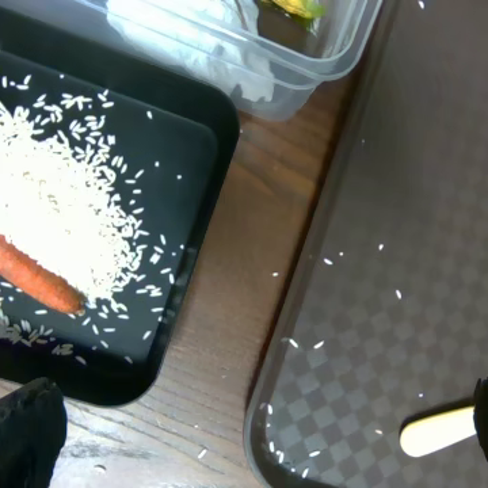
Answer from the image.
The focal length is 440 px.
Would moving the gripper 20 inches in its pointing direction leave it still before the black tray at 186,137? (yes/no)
no
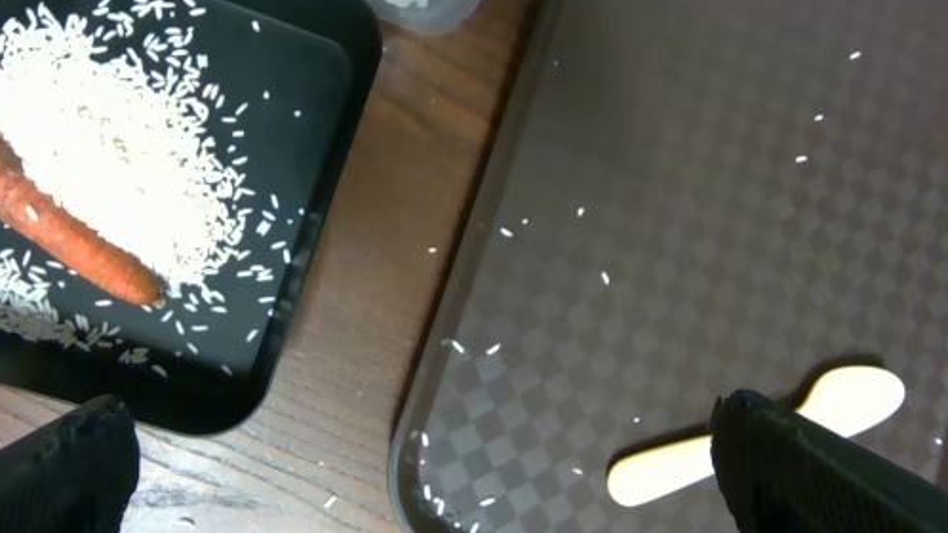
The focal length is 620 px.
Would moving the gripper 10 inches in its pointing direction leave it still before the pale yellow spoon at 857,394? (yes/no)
no
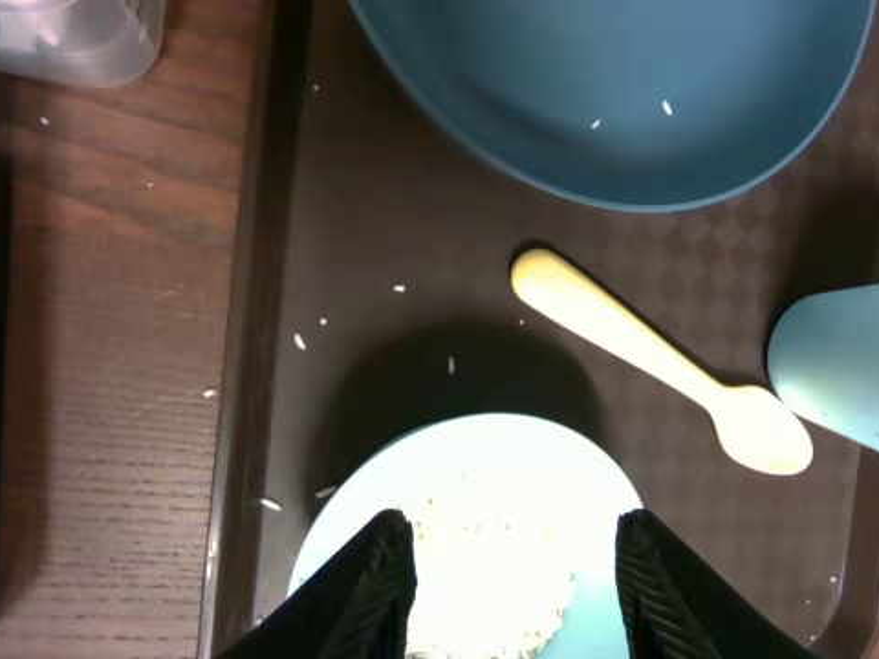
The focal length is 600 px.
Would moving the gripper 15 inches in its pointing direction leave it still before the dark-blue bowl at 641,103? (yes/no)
no
